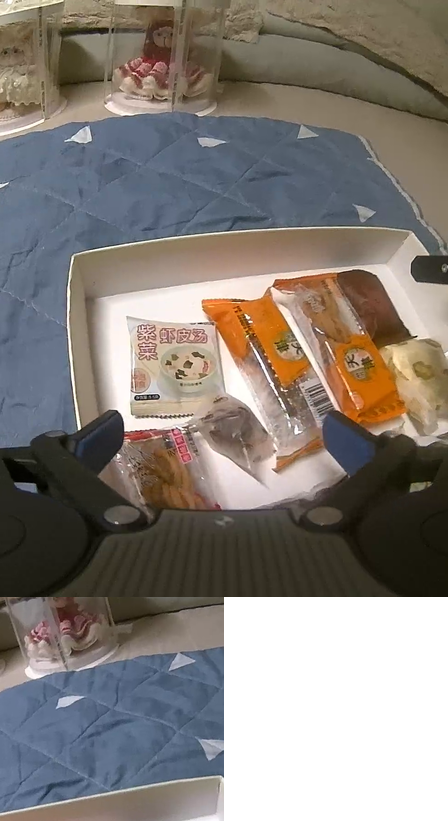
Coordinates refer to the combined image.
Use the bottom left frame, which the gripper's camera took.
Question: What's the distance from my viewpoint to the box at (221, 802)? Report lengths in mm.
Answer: 229

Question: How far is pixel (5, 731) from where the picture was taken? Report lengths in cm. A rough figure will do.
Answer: 42

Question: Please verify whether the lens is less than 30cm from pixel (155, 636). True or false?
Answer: False.

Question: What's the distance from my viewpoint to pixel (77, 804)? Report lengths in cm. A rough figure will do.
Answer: 24

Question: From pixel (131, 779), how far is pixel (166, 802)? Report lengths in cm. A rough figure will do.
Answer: 7

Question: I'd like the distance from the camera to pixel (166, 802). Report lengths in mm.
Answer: 237

